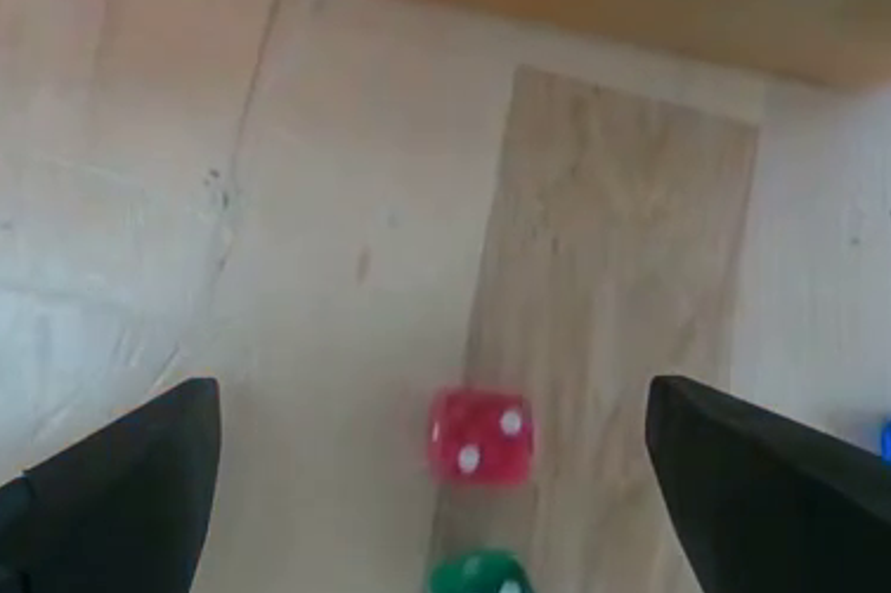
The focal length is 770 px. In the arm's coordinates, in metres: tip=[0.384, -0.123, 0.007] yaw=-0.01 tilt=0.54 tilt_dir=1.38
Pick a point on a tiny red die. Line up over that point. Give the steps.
Tiny red die: pixel (478, 416)
Spot straight below the gripper: (441, 403)
Offset right in the picture ≈ 0.005 m
Offset up in the picture ≈ -0.002 m
Picture right, in the arm's axes = (cos(yaw), sin(yaw)) = (cos(-0.01), sin(-0.01)) = (1.000, -0.010)
Picture up, in the arm's axes = (-sin(yaw), cos(yaw)) = (0.010, 1.000)
Move = offset right · picture right + offset up · picture up = 0.005 · (1.000, -0.010) + (-0.002) · (0.010, 1.000) = (0.005, -0.002) m
New position = tip + move = (0.384, -0.123) + (0.005, -0.002) = (0.389, -0.125) m
Distance to move = √(0.005² + (-0.002)²) = 0.005 m
Lined up to begin with (within 0.02 m)? 0.005 < 0.02, so yes
